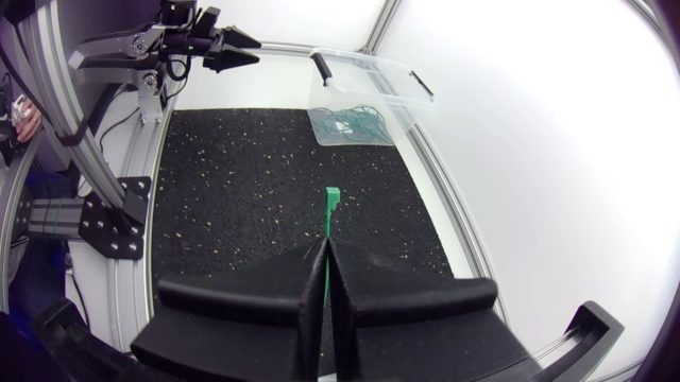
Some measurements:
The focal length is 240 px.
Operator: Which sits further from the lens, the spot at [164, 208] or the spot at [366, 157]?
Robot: Ranking the spot at [366, 157] and the spot at [164, 208] by depth, the farther comes out as the spot at [366, 157].
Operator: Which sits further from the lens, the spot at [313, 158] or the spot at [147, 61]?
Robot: Ranking the spot at [147, 61] and the spot at [313, 158] by depth, the farther comes out as the spot at [313, 158].
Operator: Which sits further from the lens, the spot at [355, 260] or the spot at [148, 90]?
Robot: Ranking the spot at [148, 90] and the spot at [355, 260] by depth, the farther comes out as the spot at [148, 90].
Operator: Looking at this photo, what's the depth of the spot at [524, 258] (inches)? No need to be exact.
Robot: The camera depth at the spot at [524, 258] is 16 in.
